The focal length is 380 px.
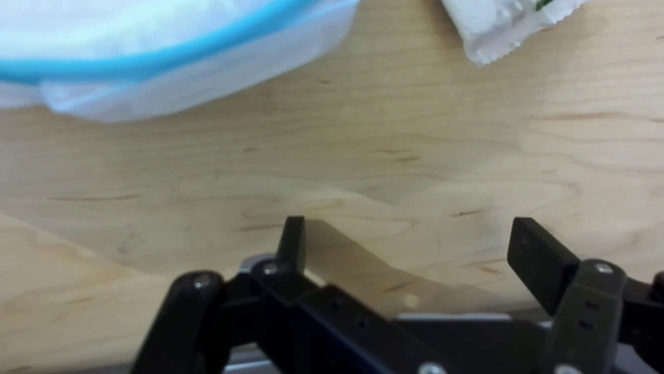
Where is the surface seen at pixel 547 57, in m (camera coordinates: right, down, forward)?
(0.089, -0.055, 0.160)

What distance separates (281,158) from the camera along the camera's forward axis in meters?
0.157

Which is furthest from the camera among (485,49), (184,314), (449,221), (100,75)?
(449,221)

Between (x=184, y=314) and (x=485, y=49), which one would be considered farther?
(x=485, y=49)

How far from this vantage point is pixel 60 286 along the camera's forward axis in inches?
6.17

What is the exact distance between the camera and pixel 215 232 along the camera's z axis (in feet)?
0.520

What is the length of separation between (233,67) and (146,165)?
92 millimetres

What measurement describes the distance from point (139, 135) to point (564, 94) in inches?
6.98

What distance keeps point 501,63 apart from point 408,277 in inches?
3.90

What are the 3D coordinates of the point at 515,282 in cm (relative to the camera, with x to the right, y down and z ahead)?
(8.2, 4.3, 17.3)

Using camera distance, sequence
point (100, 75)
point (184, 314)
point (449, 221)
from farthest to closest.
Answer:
point (449, 221) → point (184, 314) → point (100, 75)

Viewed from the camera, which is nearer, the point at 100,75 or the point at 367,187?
the point at 100,75

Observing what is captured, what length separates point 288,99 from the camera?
15.4cm

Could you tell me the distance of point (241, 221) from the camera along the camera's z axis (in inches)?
6.25

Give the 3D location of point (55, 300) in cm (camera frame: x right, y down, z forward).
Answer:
(-11.5, 4.6, 15.7)

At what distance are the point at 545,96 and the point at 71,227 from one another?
20.4cm

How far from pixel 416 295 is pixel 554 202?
7.4cm

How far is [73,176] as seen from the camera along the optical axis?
151 mm

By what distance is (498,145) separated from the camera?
16.4 centimetres

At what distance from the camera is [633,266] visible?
0.580 feet

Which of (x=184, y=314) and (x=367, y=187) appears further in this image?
(x=367, y=187)

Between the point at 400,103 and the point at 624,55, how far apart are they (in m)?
0.099

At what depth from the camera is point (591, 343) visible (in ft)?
0.256
